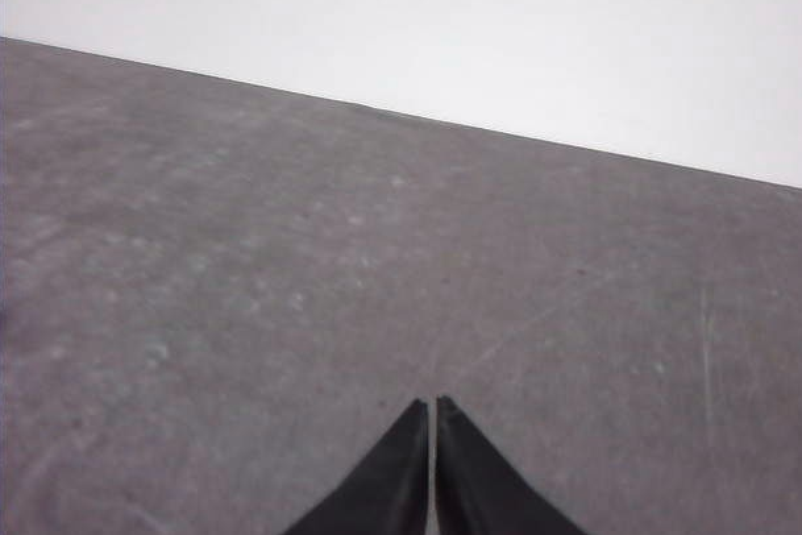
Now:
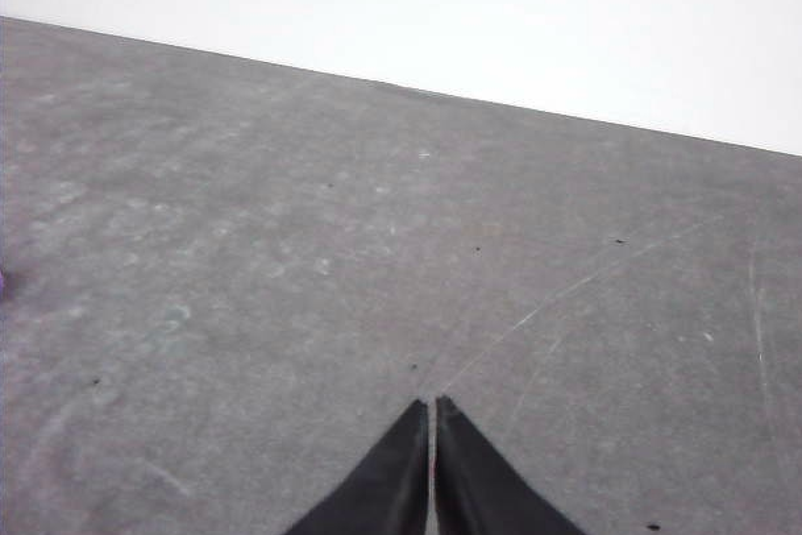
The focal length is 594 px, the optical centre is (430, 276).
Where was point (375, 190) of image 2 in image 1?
[349, 220]
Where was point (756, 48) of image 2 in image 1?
[716, 78]
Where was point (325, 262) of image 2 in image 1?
[300, 297]
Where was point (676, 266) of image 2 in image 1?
[633, 297]
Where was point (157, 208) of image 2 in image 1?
[135, 243]
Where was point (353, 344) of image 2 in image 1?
[325, 381]
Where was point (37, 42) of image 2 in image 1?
[14, 63]
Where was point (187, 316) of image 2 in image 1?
[165, 356]
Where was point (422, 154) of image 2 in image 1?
[395, 182]
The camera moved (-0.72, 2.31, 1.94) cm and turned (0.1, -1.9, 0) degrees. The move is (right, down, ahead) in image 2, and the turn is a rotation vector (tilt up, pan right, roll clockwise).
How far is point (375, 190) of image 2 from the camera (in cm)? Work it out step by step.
Match in image 1: (349, 220)
Lens distortion: small
Corrected for the turn = (349, 220) rotated by (-0.1, 1.9, 0) degrees = (369, 221)
Disparity in y = 221 - 190 = 31 px
Pixels from centre = 221 - 276 = -55 px
Depth = (focal length · move down - pixels from centre · move ahead) / disparity = (594 · 2.31 - (-55) · 1.94) / 31 = (1372.14 - (-106.7)) / 31 = 1478.84 / 31 = 47.7 cm
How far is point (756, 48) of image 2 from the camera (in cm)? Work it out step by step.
Match in image 1: (716, 78)
Lens distortion: small
Corrected for the turn = (716, 78) rotated by (-0.1, 1.9, 0) degrees = (740, 76)
Disparity in y = 76 - 48 = 28 px
Pixels from centre = 76 - 276 = -200 px
Depth = (focal length · move down - pixels from centre · move ahead) / disparity = (594 · 2.31 - (-200) · 1.94) / 28 = (1372.14 - (-388)) / 28 = 1760.14 / 28 = 62.9 cm
